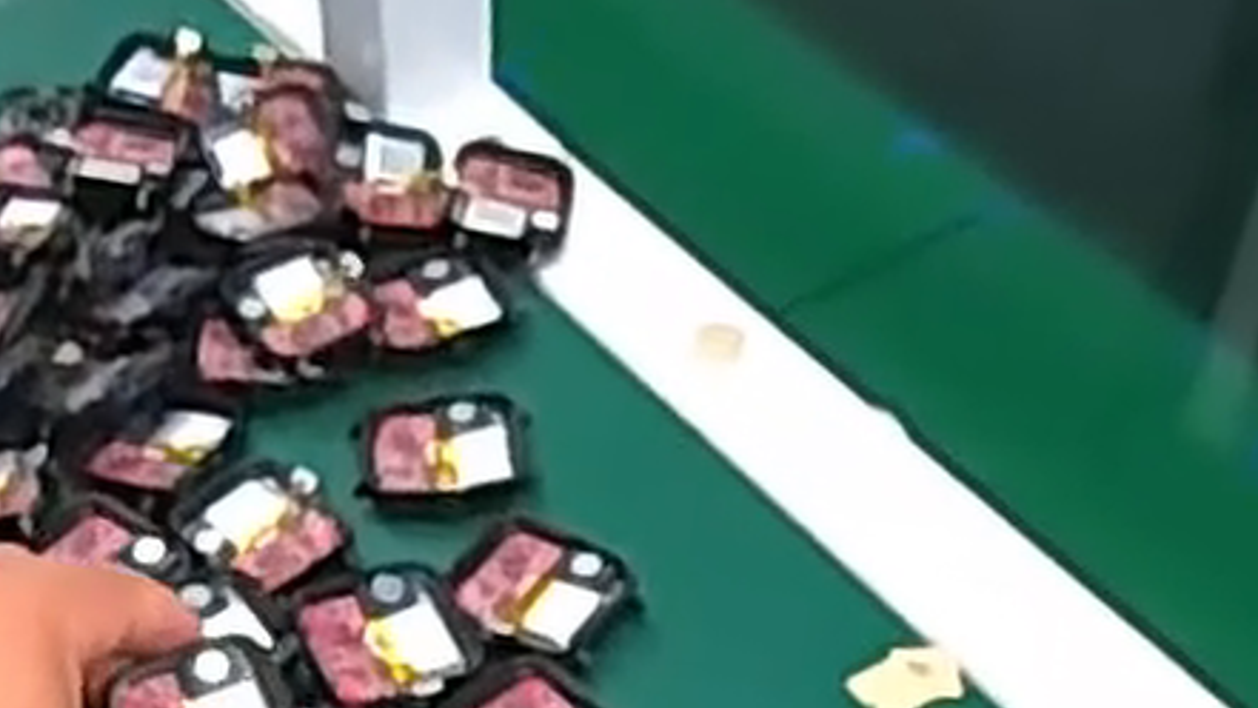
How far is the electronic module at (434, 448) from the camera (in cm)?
61.3
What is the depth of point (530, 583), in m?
0.574
